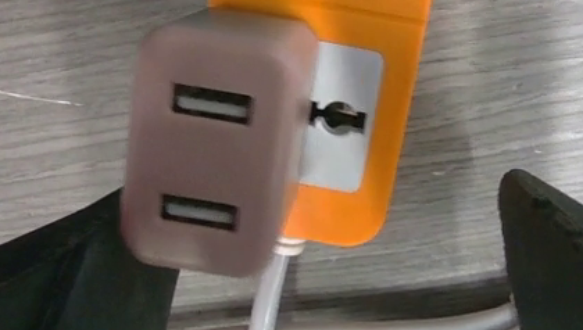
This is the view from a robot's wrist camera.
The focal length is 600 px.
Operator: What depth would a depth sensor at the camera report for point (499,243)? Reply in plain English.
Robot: It's about 171 mm away.
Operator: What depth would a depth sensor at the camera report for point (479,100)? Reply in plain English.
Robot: It's about 160 mm away.
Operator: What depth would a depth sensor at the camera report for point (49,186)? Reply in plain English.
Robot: It's about 186 mm away.
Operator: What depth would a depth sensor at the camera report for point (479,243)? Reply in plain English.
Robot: It's about 172 mm away.
